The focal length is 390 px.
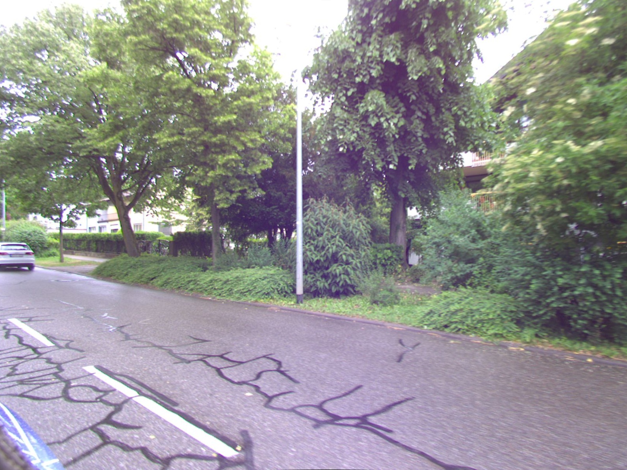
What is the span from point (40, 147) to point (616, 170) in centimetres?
1856

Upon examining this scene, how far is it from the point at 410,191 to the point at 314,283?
5081mm

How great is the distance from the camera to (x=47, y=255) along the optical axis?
101 ft

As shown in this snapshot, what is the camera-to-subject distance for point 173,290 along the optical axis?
1319cm

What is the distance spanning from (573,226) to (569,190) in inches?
35.3

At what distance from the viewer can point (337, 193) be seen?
17849mm

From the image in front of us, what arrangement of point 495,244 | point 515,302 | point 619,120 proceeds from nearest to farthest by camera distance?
point 619,120
point 515,302
point 495,244

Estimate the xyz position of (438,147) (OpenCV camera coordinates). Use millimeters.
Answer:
(4301, -2937, 13293)

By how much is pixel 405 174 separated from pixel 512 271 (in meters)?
7.39

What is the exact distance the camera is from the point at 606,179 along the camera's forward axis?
4919mm

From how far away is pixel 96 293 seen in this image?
39.3ft

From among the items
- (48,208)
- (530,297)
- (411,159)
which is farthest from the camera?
(48,208)

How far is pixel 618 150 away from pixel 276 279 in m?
7.96

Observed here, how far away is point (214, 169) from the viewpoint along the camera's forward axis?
38.3ft

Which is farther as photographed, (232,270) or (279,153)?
(279,153)

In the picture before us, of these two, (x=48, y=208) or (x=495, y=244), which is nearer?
(x=495, y=244)

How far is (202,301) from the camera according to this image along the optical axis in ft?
39.5

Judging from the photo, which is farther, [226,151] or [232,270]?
[232,270]

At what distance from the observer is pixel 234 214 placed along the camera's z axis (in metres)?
18.0

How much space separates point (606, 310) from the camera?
5378 mm

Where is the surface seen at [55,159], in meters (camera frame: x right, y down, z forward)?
(-11.43, -3.28, 17.82)

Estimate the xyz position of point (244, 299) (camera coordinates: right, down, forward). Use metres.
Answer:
(-1.86, 1.69, 10.60)

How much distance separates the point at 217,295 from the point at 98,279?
8.98 meters
